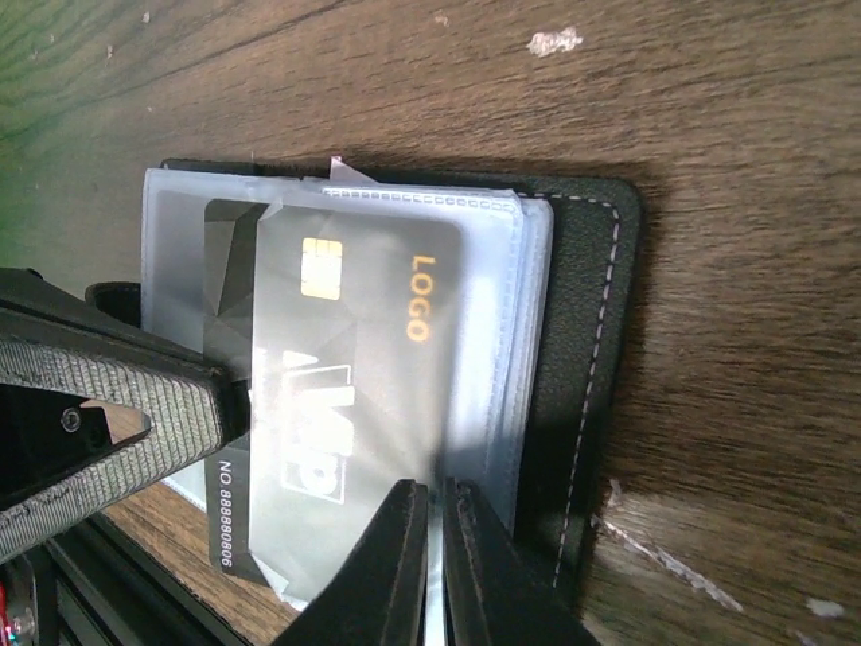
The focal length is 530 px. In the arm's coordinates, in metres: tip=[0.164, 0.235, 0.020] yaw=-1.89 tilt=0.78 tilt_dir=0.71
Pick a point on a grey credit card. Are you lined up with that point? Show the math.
Grey credit card: at (357, 290)
Where the gripper would land if it went straight down: (436, 512)
Offset right in the image ≈ -0.013 m
Offset up in the image ≈ 0.040 m
Image right, in the arm's axes = (cos(yaw), sin(yaw)) = (cos(-1.89), sin(-1.89)) = (-0.314, -0.949)
Image up, in the arm's axes = (-sin(yaw), cos(yaw)) = (0.949, -0.314)
Move = offset right × image right + offset up × image up = -0.013 × (-0.314, -0.949) + 0.040 × (0.949, -0.314) = (0.042, 0.000) m
Goal = tip + move = (0.164, 0.235) + (0.042, 0.000) = (0.206, 0.235) m
Length of the move = √(0.042² + 0.000²) = 0.042 m
Lined up (within 0.02 m)? 0.042 ≥ 0.02, so no
